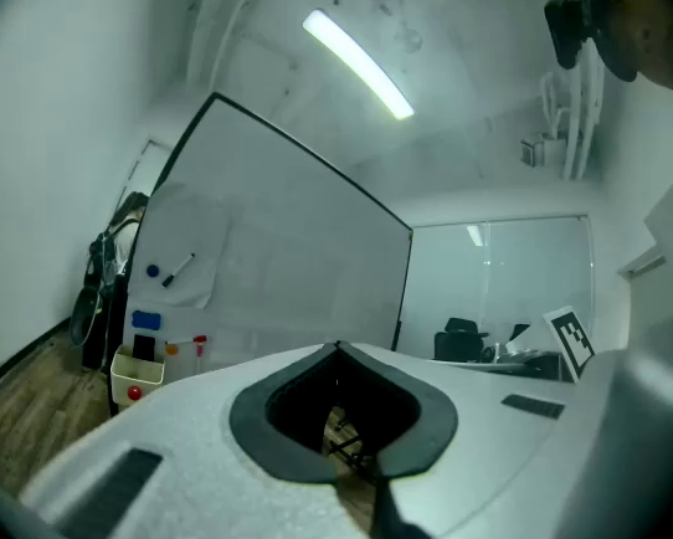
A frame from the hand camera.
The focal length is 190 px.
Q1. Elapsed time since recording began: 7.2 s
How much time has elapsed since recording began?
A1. 7.2 seconds have elapsed since recording began.

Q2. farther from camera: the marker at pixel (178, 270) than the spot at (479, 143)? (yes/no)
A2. no

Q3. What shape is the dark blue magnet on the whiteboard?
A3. It is round.

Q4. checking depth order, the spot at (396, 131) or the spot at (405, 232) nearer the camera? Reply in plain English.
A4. The spot at (405, 232).

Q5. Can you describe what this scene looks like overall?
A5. It is an indoor room, seen through a wide-angle camera, with a large whiteboard standing in the middle and a long light on the ceiling. The whiteboard holds a few small items, and a glass panel and a dark chair are visible behind it on the right. Part of the gripper fills the lower part of the view.

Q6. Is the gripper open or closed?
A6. The tips of the gripper look closed, meeting at the front with a gap behind them.

